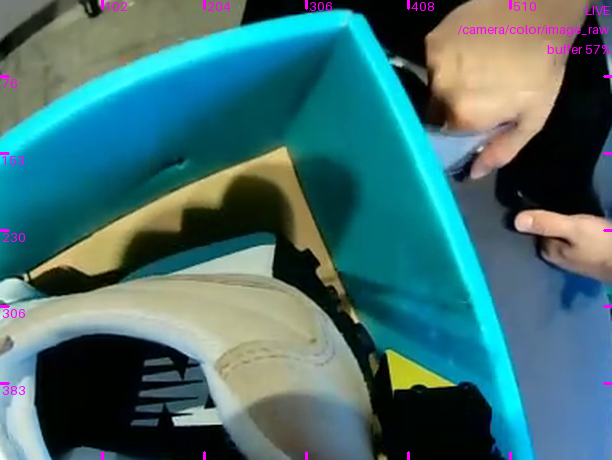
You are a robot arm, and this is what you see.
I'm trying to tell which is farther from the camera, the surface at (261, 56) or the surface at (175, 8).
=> the surface at (175, 8)
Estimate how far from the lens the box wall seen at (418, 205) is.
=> about 0.103 m
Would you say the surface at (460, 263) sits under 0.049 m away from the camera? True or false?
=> false
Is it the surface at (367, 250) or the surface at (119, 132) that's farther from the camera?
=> the surface at (367, 250)
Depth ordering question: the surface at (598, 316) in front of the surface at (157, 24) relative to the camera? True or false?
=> true
